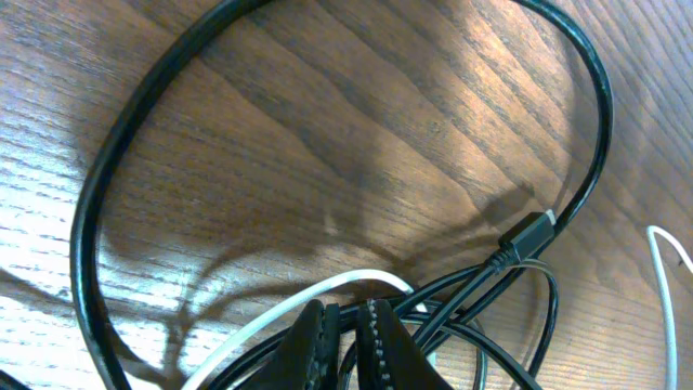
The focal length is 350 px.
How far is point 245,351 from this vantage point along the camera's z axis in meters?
0.112

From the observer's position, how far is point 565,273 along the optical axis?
0.576 feet

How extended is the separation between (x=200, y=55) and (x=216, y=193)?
0.114ft

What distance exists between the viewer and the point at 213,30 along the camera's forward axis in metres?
0.083

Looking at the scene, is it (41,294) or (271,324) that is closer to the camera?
(41,294)

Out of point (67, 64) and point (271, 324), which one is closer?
point (67, 64)

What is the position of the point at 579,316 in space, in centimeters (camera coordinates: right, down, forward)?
(12.8, 6.7, 19.4)

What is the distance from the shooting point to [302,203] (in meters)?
0.106

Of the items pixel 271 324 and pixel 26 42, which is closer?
pixel 26 42

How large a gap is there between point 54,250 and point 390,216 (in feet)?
0.304

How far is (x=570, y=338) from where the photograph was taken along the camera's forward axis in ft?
0.642

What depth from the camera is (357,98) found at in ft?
0.341

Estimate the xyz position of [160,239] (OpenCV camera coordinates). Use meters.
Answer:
(-0.050, 0.012, 0.092)

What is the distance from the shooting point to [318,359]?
0.247ft

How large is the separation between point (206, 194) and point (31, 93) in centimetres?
4.1

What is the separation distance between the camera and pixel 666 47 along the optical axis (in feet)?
0.521

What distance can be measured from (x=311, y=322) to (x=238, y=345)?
0.143ft
